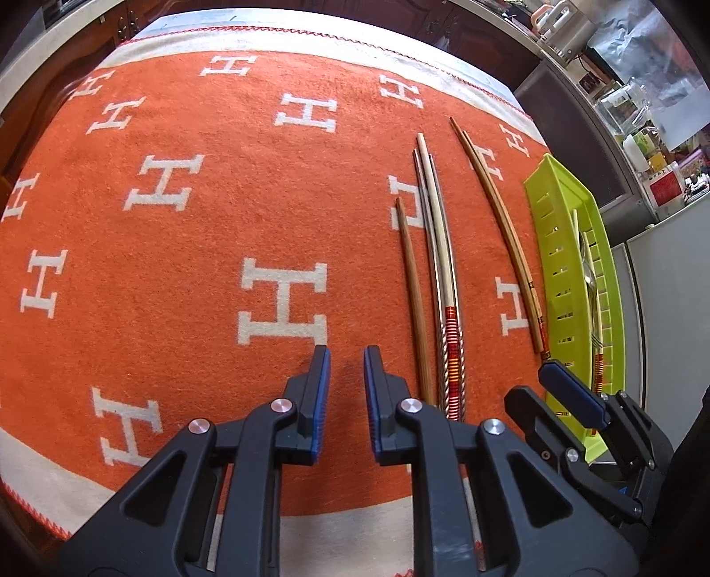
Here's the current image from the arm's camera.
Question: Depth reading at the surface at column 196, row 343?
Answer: Looks like 4.7 inches.

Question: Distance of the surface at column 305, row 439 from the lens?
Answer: It's 2.7 inches away.

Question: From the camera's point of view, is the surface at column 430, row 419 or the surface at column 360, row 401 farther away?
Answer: The surface at column 360, row 401.

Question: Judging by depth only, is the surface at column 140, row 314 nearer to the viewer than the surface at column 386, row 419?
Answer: No.

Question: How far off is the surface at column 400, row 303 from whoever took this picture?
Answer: Estimated at 6.2 inches.

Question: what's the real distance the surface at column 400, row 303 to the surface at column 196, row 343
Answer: Roughly 4.5 inches in a straight line.

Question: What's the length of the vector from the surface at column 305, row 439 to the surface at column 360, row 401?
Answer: About 2.7 inches apart.

